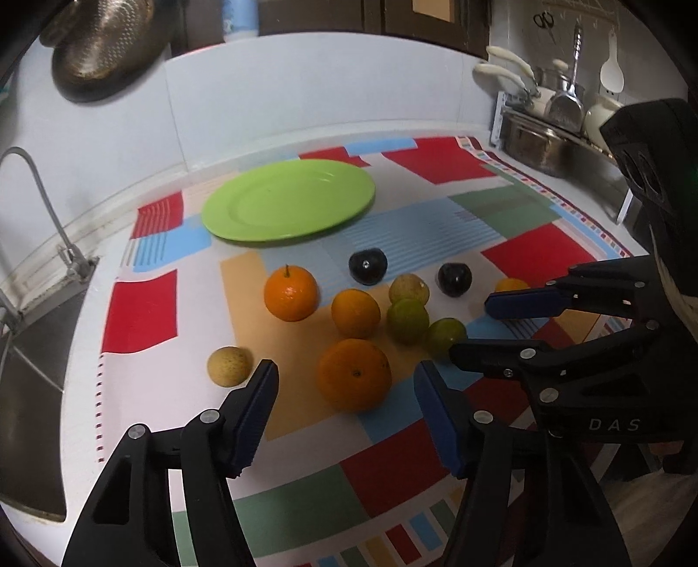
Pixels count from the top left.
**Of the spot at pixel column 125, row 383 and the spot at pixel column 134, row 293, is the latter farther from the camera? Write 1 for yes and 0 for no.**
1

**What's the spatial distance between the spot at pixel column 561, row 390 and the spot at pixel column 242, row 408? Use inches. Round it.**
about 4 in

**How far is the spot at pixel column 138, row 223 from me, looking through this camera? Use inches. Round it.**
about 12 in

**Which one is closer to the lens, the spot at pixel column 128, row 390 or the spot at pixel column 561, row 390, in this image?**
the spot at pixel column 561, row 390

**Given the spot at pixel column 242, row 408 and the spot at pixel column 498, row 296, return the one farther from the camera.**
the spot at pixel column 498, row 296

**Estimate the distance that separates the spot at pixel column 138, row 223 and the spot at pixel column 134, row 293. Use inches. Round it.**
about 7 in

